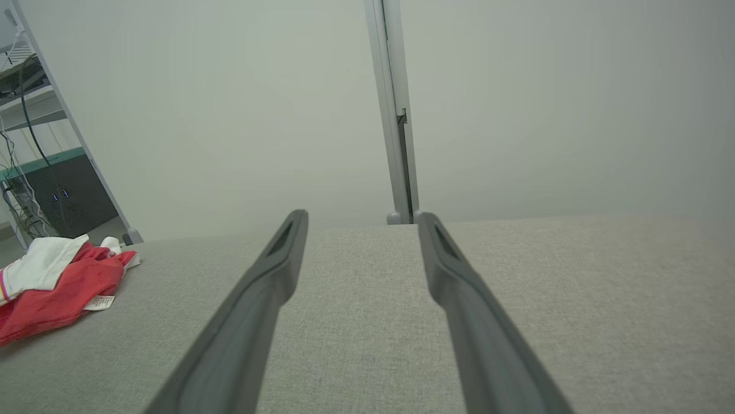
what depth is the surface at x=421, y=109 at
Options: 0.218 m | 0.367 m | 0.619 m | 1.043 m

0.619 m

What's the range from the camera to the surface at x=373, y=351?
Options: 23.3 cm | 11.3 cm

23.3 cm

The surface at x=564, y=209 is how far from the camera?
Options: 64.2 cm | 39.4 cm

64.2 cm

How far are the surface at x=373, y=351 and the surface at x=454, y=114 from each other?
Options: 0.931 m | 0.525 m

0.525 m

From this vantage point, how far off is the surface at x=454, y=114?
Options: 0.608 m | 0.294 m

0.608 m

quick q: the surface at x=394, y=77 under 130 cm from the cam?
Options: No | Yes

Yes

